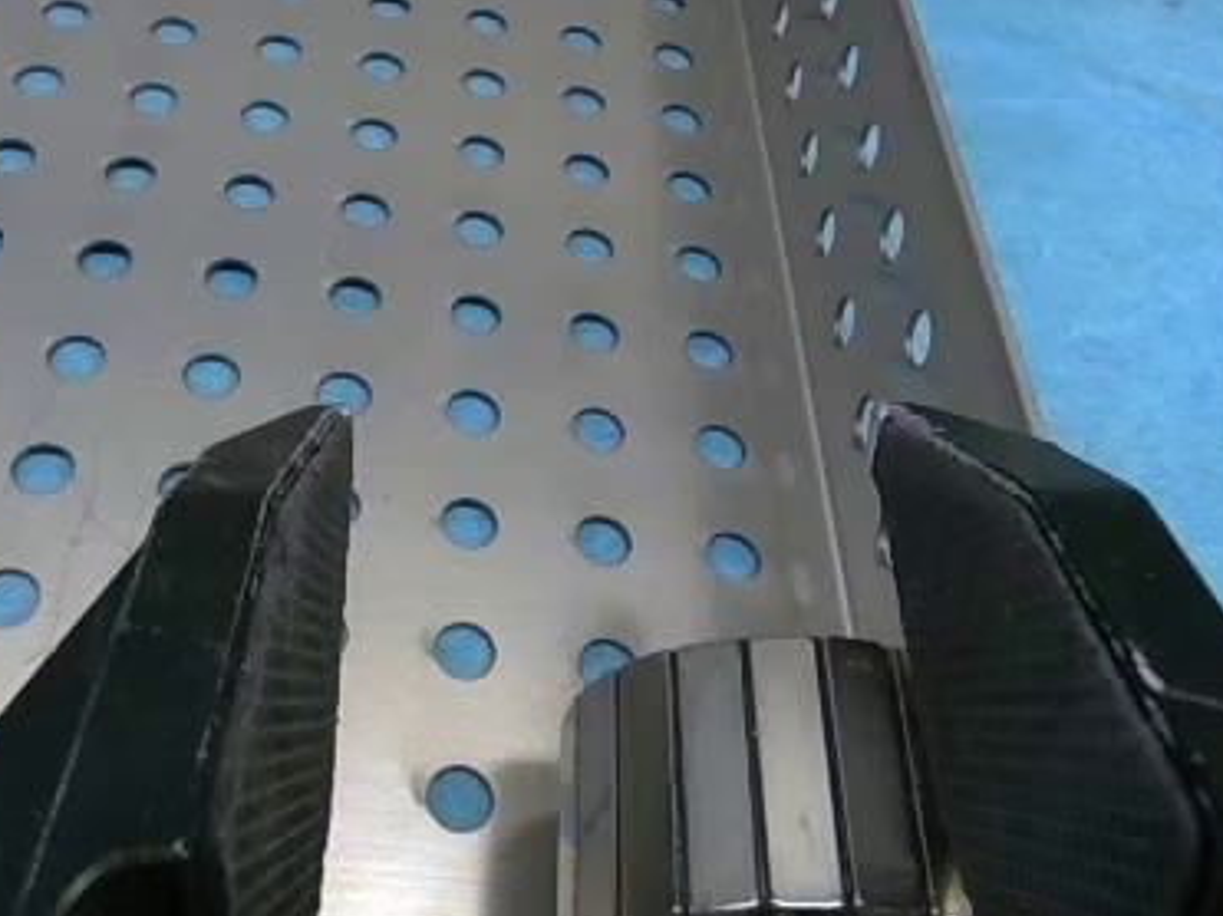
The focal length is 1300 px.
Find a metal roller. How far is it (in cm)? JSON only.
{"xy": [753, 887], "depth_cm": 9.6}
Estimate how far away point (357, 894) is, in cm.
12.5
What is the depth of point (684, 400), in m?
0.170
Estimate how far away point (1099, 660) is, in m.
0.068
